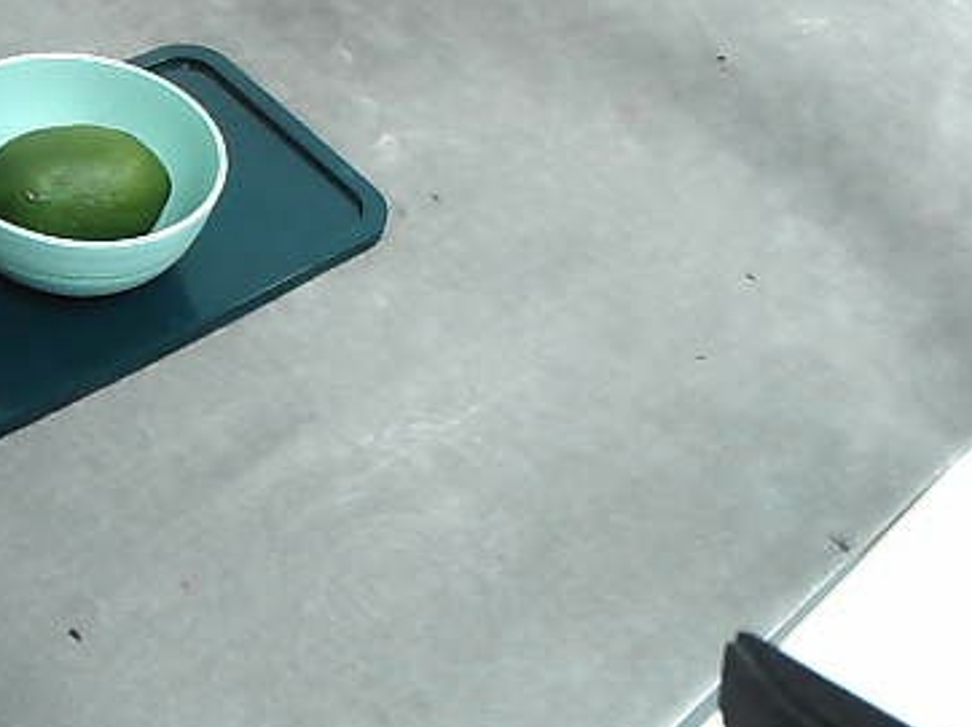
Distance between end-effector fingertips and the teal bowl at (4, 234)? Approximately 37.9 cm.
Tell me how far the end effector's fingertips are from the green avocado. Approximately 40.4 cm.
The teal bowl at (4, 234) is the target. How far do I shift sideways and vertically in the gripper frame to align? Left: 11.9 cm and down: 4.1 cm.
